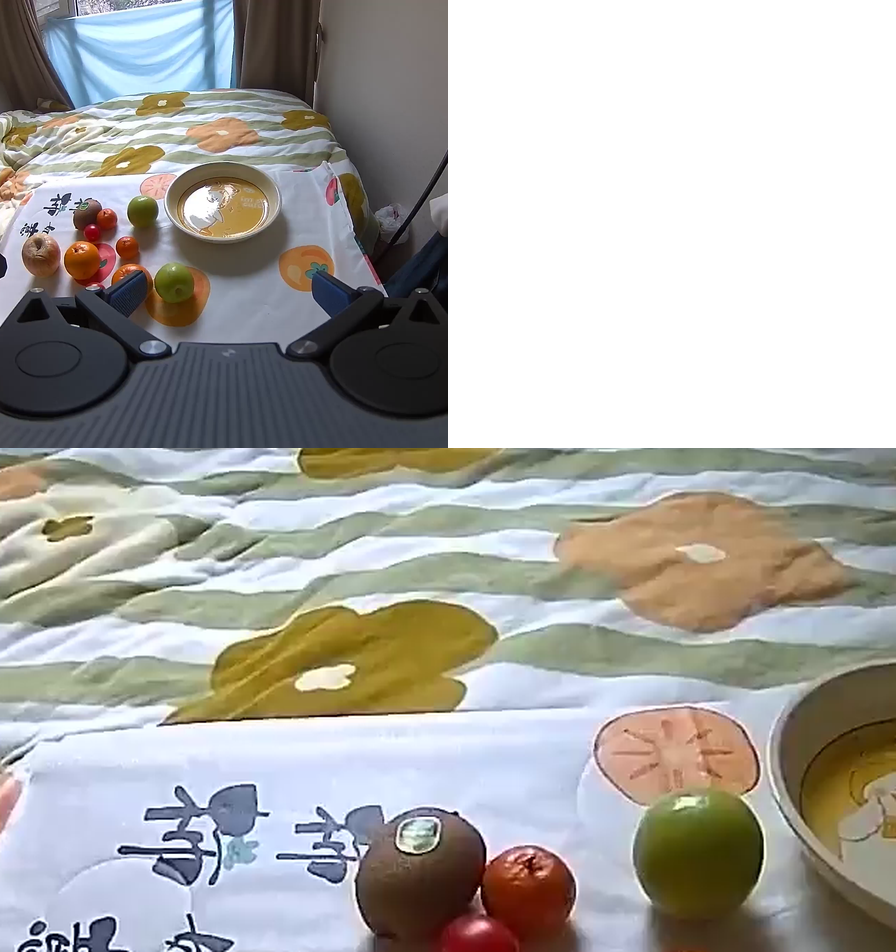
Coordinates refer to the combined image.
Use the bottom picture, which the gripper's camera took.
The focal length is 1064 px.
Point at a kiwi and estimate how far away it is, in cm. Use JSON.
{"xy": [420, 872], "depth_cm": 42.0}
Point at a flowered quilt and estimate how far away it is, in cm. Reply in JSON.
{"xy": [385, 530], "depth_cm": 110.9}
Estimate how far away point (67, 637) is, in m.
0.991
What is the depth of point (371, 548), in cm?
107.9
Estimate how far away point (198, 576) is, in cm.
107.6
